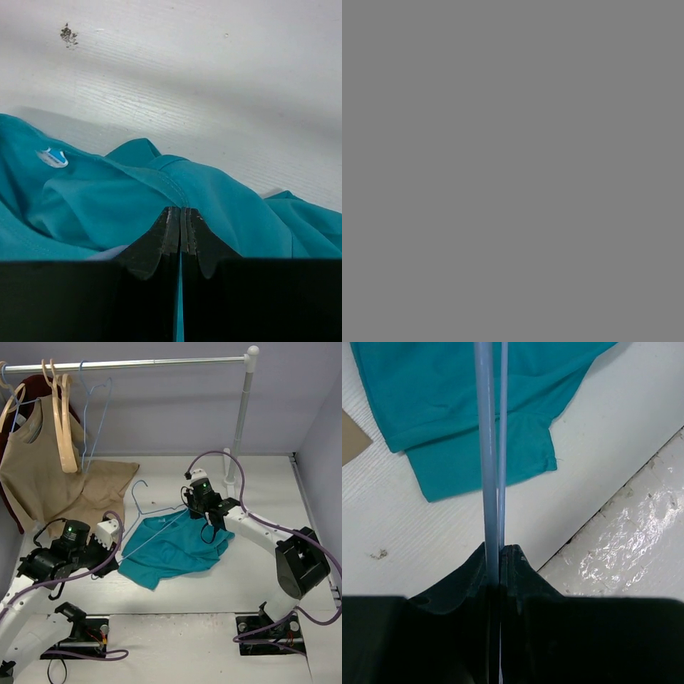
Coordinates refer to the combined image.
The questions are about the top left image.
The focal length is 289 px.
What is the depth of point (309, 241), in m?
0.23
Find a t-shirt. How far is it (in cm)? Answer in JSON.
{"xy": [256, 211], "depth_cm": 22.4}
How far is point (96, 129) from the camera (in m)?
0.26
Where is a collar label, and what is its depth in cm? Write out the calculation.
Pixel: (52, 156)
Opposite edges: (36, 154), (68, 161)
Size in the image = √((68 − 36)² + (161 − 154)²) = 33 px
Physical size ≈ 2.8 cm
Distance = focal length × physical size ÷ size in the image = 289 × 2.8 ÷ 33 = 24.5 cm
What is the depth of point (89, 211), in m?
0.22
